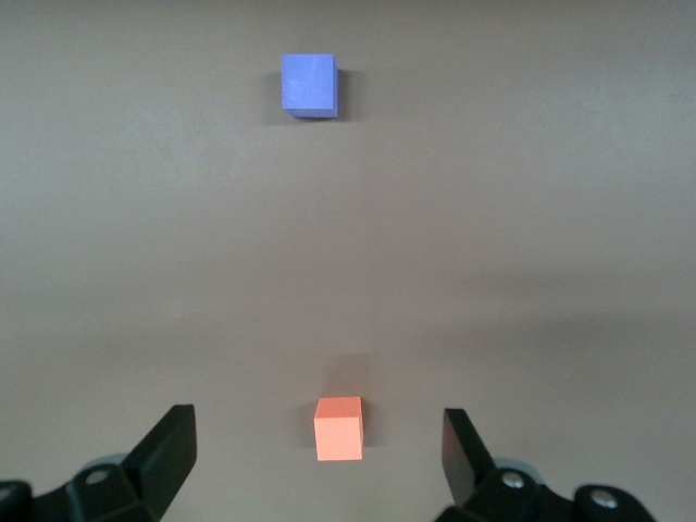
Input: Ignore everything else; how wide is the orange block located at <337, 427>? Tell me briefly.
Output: 0.066 meters wide.
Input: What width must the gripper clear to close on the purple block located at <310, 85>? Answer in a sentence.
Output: I'd say 0.066 meters.
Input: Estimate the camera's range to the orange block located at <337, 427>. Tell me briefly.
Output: Maybe 0.563 meters.
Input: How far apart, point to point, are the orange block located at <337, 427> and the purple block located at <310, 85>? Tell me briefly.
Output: Somewhere around 0.434 meters.
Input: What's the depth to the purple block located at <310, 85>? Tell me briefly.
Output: Roughly 0.481 meters from the viewpoint.
